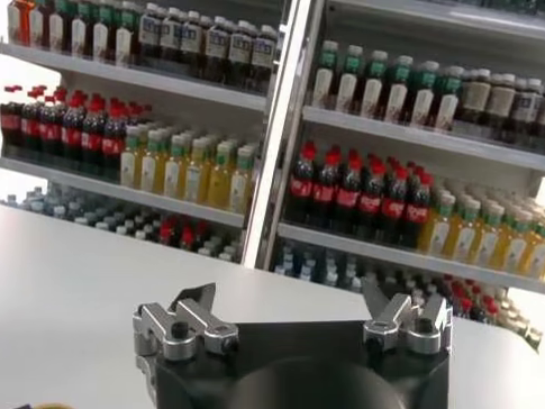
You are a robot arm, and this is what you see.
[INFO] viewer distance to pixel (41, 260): 50.2 cm
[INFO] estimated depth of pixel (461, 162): 136.5 cm
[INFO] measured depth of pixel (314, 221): 114.6 cm
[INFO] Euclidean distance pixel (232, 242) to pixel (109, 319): 89.9 cm
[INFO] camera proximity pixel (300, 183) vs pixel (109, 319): Pixel (109, 319)
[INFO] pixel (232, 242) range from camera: 130.7 cm
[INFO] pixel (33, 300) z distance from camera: 41.6 cm
